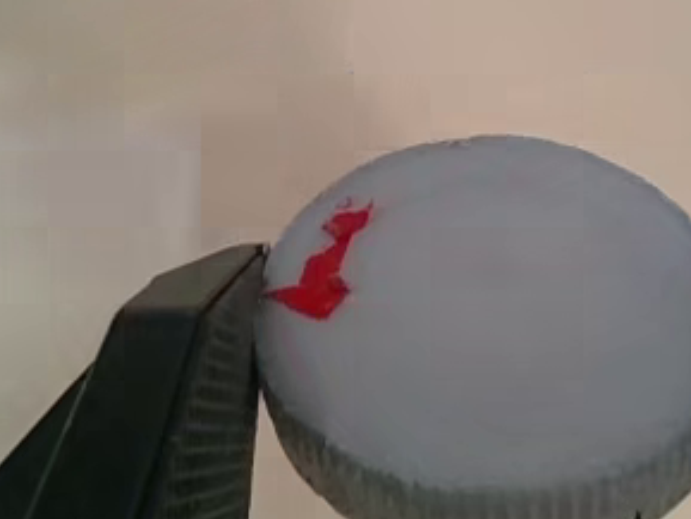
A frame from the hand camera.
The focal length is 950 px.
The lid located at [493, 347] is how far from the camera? 0.087 m
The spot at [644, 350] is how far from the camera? 0.086 m
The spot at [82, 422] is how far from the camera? 0.070 m
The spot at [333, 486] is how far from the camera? 0.088 m
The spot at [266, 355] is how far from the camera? 0.093 m
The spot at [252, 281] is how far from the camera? 0.096 m
